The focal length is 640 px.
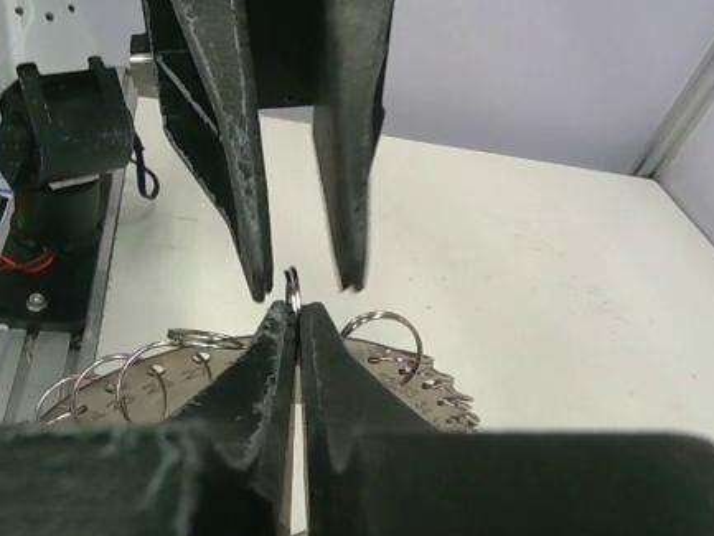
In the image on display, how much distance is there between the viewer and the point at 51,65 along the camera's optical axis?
15.76 inches

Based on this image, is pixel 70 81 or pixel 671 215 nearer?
pixel 70 81

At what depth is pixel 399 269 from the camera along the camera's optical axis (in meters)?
0.602

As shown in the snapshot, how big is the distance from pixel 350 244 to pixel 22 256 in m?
0.407

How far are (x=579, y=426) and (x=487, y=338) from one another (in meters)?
0.099

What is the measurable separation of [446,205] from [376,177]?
8.2cm

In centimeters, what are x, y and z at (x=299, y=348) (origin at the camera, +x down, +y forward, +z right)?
(1.5, 11.9, -1.1)

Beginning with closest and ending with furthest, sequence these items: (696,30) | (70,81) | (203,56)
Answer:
(203,56) < (70,81) < (696,30)

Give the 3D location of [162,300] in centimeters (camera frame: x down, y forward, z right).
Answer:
(2.5, 48.6, -15.0)

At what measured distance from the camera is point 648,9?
0.800 metres

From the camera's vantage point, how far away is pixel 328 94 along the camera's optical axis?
5.75 inches

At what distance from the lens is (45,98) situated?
393 mm

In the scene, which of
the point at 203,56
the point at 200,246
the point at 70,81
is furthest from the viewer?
the point at 200,246

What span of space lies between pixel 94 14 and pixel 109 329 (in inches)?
16.34

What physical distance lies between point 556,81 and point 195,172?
0.765 meters

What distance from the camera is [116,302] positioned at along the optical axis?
0.470 meters

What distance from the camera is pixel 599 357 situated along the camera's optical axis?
0.595m

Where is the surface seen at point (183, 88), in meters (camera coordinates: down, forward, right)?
(-0.051, 0.177, -0.049)

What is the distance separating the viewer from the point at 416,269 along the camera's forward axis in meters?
0.609

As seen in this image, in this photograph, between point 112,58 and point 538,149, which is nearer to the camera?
point 112,58

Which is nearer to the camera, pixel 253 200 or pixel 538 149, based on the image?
pixel 253 200

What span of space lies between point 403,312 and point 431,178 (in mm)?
237

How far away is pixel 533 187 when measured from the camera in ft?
2.628
